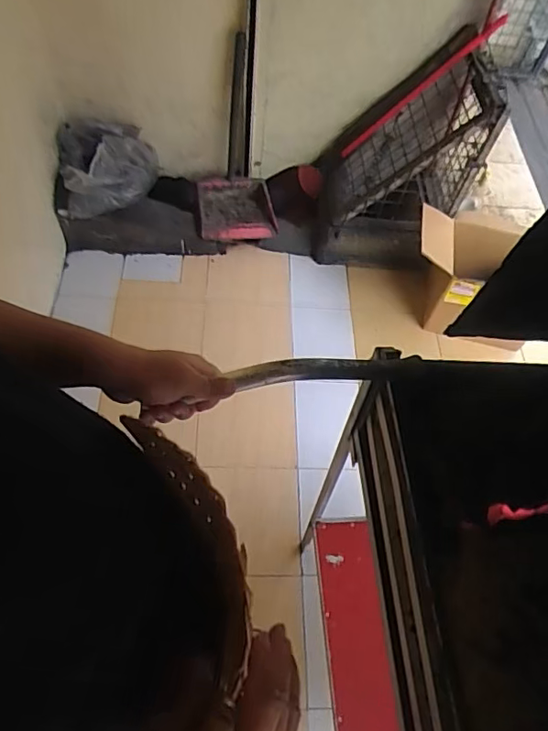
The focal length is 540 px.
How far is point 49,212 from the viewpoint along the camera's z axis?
1.73 m

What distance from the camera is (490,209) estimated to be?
7.349 ft

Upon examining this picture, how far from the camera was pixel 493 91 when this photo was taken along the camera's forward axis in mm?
1505

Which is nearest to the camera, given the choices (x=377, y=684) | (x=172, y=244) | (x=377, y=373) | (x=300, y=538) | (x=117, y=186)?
(x=377, y=373)

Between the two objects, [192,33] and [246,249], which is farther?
[246,249]

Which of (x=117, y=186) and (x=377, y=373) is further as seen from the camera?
(x=117, y=186)

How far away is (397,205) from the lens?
1818 millimetres

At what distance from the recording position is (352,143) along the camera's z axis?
1869mm

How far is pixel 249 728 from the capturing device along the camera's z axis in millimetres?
338

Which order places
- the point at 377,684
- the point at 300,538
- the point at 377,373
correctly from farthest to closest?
the point at 300,538, the point at 377,684, the point at 377,373

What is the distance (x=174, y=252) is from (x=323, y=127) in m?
0.68

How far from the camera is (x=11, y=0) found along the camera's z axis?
142.6cm

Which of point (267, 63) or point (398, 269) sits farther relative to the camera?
point (398, 269)

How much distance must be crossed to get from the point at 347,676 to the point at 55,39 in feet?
5.79

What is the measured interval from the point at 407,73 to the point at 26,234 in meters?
1.34

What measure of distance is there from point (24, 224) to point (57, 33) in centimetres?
56.4

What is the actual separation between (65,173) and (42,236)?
0.24 meters

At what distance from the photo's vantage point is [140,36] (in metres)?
1.55

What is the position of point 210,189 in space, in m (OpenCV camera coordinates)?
(-0.226, -0.627, 1.935)

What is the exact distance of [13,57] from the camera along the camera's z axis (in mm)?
1513

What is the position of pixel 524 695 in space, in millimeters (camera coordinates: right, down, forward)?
(276, 364, 599)

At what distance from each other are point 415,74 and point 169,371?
5.248 feet

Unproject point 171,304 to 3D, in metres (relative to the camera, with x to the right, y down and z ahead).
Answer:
(-0.351, -0.209, 1.868)
